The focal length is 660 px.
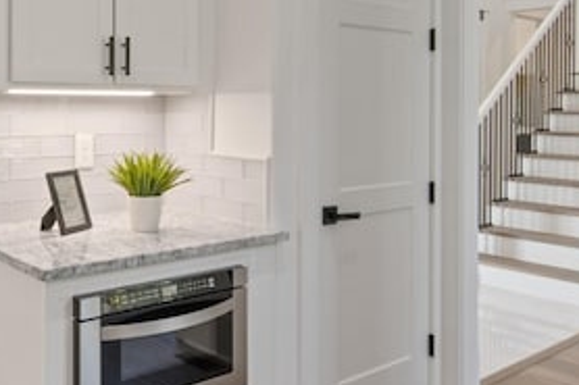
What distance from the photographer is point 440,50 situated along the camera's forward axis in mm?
2973

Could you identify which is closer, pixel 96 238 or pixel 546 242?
pixel 96 238

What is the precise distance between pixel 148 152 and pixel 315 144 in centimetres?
66

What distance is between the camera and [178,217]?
8.15ft

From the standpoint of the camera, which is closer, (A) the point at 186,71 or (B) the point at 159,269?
(B) the point at 159,269

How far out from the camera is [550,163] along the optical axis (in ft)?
20.5

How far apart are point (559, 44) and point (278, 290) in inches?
229

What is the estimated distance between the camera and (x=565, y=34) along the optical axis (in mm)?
7277

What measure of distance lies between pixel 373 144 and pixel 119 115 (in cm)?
100

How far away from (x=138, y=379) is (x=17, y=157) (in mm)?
888

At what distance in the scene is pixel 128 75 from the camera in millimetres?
2156

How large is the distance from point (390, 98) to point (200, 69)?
816mm

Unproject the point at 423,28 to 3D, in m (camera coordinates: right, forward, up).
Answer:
(0.54, 2.92, 0.69)

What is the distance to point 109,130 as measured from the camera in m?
2.46

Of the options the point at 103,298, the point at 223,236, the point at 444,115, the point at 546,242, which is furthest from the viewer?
the point at 546,242

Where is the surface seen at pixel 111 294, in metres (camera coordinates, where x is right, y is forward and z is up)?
(-0.50, 1.81, -0.29)

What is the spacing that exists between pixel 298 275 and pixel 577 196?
412cm

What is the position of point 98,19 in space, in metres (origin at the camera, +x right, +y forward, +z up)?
(-0.62, 2.05, 0.56)

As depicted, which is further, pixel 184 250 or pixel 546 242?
pixel 546 242

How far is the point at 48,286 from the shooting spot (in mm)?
1681

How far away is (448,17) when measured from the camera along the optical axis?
2.95m

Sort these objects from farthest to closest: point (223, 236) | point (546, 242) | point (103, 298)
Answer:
point (546, 242) > point (223, 236) > point (103, 298)

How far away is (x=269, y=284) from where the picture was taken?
230cm
